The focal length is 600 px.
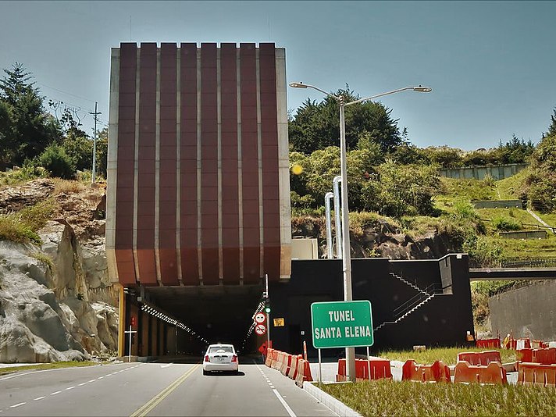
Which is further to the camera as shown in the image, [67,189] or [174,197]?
[67,189]

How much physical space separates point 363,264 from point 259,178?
1166 centimetres

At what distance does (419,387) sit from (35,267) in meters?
41.1

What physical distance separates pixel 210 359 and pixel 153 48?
1235 inches

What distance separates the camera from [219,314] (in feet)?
255

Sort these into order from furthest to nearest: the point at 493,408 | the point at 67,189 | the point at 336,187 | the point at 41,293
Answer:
the point at 67,189, the point at 336,187, the point at 41,293, the point at 493,408

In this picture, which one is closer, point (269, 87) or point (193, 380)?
point (193, 380)

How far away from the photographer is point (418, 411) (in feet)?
40.9

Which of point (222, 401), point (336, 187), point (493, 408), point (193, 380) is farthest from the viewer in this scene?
point (336, 187)

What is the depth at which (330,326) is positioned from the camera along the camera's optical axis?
19.9m

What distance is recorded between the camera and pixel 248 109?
50889 millimetres

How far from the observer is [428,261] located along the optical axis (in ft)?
177

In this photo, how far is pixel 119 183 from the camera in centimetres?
4957

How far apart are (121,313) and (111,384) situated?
30.3m

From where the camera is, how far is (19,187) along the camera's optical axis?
70.0 metres

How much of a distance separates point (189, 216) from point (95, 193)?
3044cm

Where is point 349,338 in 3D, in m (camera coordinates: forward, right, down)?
(19.75, 2.37, 4.32)

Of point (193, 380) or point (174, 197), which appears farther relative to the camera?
point (174, 197)

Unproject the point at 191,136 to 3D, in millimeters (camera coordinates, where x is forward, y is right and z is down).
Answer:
(50508, -7319, -6128)

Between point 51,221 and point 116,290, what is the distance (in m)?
12.9

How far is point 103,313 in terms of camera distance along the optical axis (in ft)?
213

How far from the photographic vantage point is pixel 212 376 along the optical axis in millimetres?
28361

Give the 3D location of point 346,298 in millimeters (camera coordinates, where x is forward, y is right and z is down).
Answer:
(20441, 2349, 3100)
